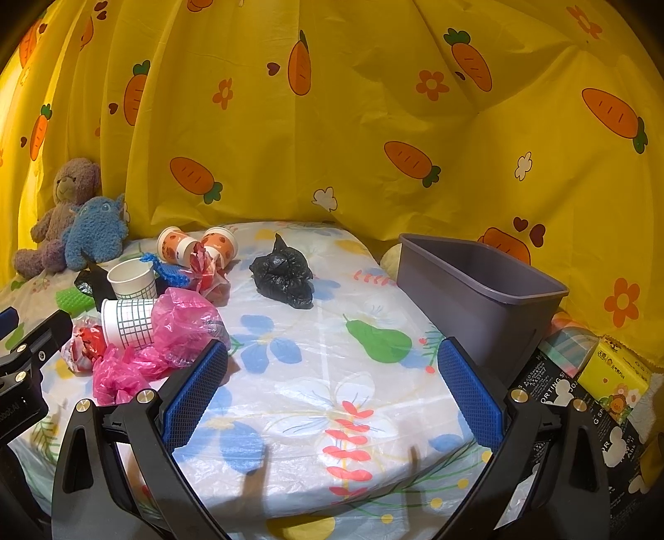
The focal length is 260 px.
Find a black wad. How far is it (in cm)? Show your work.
Pixel: (282, 274)
Endpoints: (271, 298), (304, 257)
Size in pixels = sqrt((304 - 271)^2 + (298 - 257)^2) = 53 px
Real size: about 7.4 cm
Distance = focal length * real size / size in pixels = 260 * 7.4 / 53 = 36.3 cm
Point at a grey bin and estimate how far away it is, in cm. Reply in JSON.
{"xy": [482, 297], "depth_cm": 22.7}
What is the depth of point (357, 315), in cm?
32.3
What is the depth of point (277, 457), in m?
0.150
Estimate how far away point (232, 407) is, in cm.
18.7
